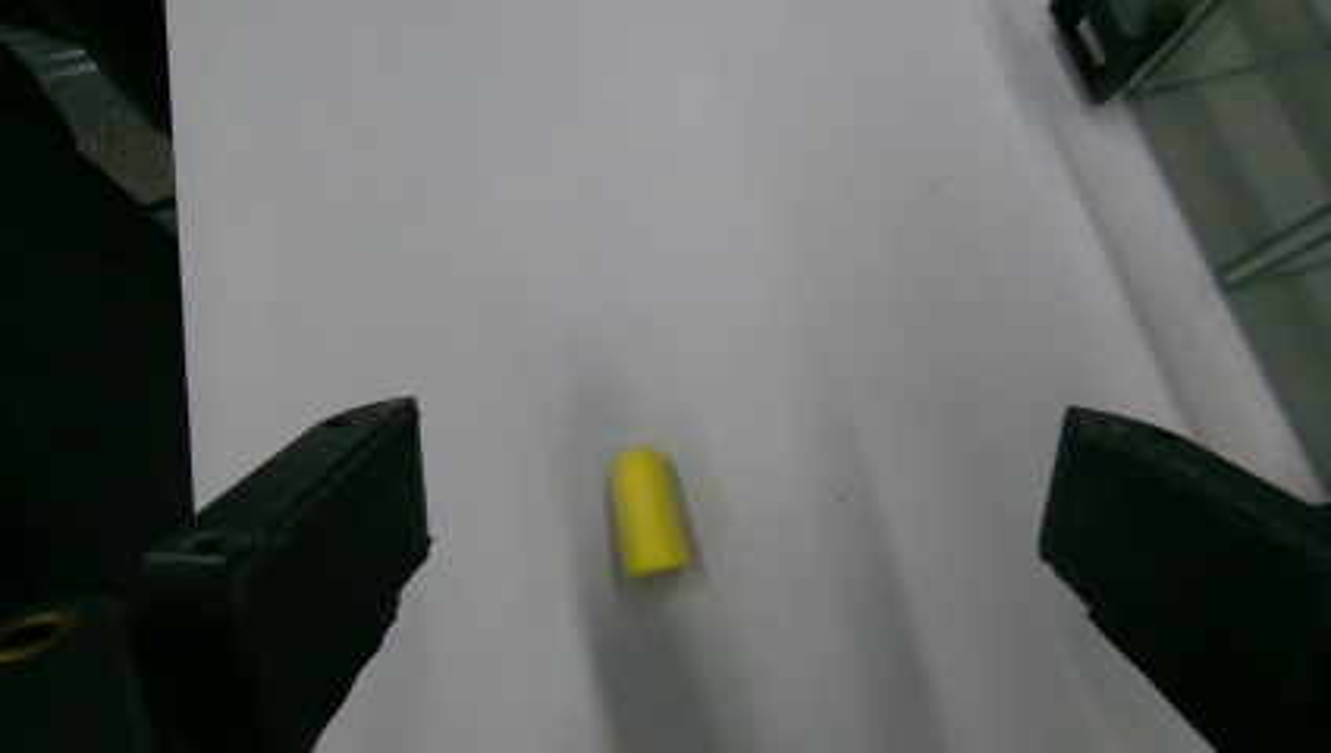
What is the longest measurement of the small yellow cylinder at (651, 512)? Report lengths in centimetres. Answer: 2.4 centimetres
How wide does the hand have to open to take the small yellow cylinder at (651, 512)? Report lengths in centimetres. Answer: 1.1 centimetres
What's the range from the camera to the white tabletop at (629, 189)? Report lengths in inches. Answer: 6.2 inches
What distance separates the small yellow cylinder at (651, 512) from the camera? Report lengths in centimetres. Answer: 12.6 centimetres
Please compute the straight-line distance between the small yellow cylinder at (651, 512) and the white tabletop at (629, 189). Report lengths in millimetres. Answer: 75 millimetres
